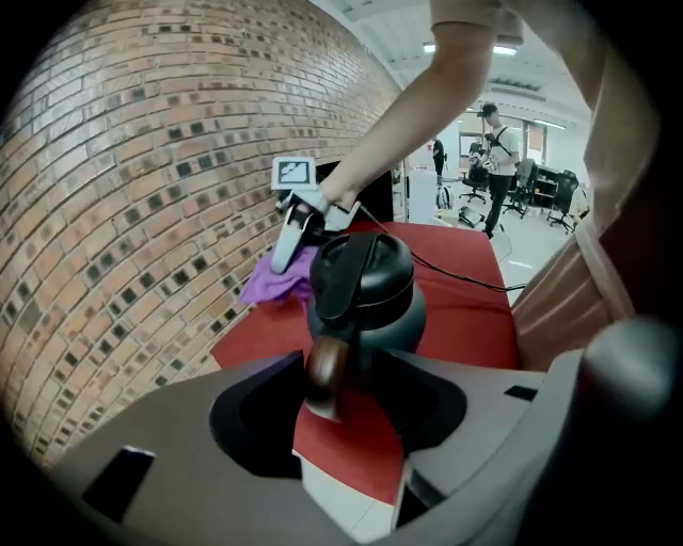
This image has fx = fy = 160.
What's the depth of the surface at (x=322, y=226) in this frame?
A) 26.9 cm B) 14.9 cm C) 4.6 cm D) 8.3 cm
A
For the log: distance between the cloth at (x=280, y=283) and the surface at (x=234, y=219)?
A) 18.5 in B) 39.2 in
A
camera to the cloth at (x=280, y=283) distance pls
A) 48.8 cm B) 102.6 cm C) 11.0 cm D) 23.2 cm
D
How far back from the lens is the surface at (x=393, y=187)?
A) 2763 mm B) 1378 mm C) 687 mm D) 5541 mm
C
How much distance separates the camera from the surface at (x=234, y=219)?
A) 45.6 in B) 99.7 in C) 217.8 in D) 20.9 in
D
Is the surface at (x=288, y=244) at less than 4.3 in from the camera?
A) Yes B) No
B
